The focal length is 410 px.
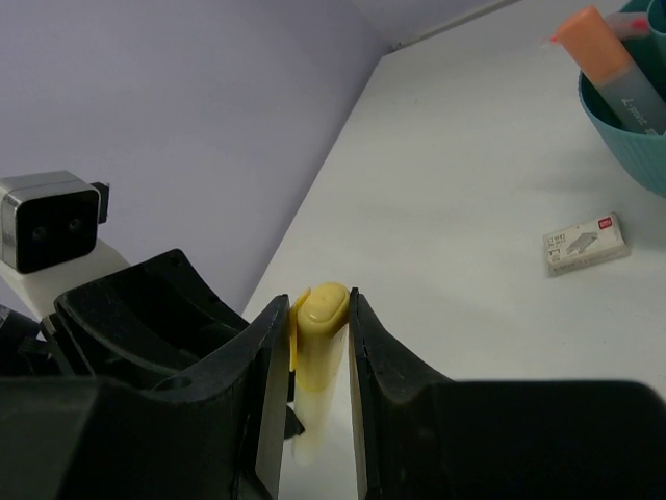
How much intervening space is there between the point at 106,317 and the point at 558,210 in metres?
0.338

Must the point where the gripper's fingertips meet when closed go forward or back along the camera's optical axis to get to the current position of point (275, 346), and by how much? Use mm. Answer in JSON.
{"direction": "back", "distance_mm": 46}

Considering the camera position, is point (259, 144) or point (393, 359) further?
point (259, 144)

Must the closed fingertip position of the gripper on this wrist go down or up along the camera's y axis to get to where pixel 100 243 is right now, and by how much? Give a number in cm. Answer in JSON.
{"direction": "up", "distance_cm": 2.5}

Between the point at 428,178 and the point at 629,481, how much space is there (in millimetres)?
488

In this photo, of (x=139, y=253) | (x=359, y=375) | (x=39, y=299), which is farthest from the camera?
(x=139, y=253)

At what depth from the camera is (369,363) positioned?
87 millimetres

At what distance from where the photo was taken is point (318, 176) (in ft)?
2.409

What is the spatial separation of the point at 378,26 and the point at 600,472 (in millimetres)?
862

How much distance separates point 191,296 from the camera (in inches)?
8.64

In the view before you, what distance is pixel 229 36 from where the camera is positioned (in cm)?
64.8

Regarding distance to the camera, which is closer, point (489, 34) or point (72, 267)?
point (72, 267)

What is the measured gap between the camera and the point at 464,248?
0.401 metres

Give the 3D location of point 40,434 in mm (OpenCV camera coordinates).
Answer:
(-23, 14, 31)

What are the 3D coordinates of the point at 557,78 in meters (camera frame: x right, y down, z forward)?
(0.227, -0.178, 0.416)

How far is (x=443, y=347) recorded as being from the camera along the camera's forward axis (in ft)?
1.197

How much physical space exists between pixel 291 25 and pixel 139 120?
0.303 meters

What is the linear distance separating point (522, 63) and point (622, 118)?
251mm

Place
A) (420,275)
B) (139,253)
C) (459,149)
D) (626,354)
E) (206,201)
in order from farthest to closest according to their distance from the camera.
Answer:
(206,201)
(139,253)
(459,149)
(420,275)
(626,354)

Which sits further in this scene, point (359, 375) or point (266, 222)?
point (266, 222)

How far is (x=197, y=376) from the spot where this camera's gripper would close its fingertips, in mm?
74

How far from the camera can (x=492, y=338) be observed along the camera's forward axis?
334 millimetres

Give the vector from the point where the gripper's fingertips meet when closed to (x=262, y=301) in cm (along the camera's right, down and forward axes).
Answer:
(-11.2, 5.9, 51.7)

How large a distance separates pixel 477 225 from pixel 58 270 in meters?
0.345

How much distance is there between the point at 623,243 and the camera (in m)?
0.278

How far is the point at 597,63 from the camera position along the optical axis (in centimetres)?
24.1

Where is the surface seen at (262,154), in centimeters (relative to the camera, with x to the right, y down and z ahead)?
(-12.4, -16.9, 70.8)
